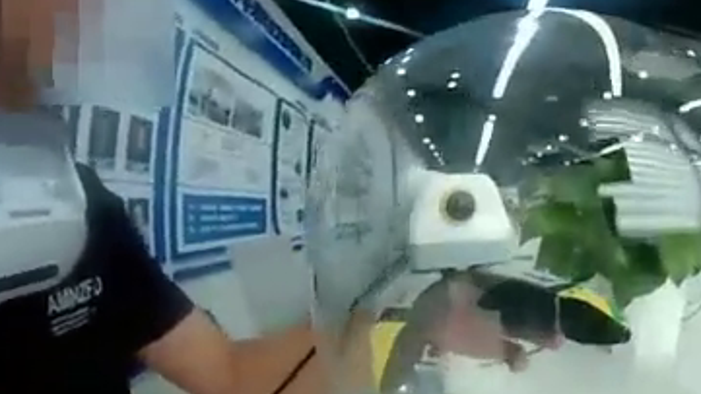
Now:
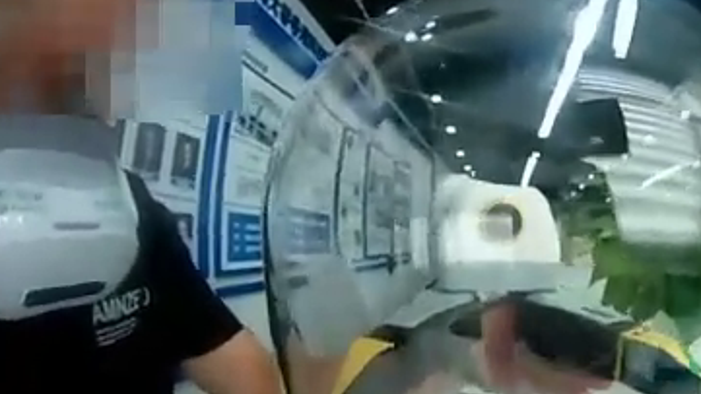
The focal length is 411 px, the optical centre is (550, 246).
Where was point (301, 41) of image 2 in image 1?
[253, 17]
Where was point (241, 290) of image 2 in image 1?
[198, 272]
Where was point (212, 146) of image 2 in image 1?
[165, 128]
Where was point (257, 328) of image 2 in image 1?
[218, 310]
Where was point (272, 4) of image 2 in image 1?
out of view
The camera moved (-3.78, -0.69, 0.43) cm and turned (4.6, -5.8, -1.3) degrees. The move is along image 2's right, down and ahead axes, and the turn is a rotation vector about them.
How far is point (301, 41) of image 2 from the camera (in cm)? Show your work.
Match in image 1: (253, 17)
Lens distortion: too large to triangulate
Depth ≈ 212.7 cm
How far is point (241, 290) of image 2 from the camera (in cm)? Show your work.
Match in image 1: (198, 272)
Lens distortion: too large to triangulate
Depth ≈ 168.5 cm
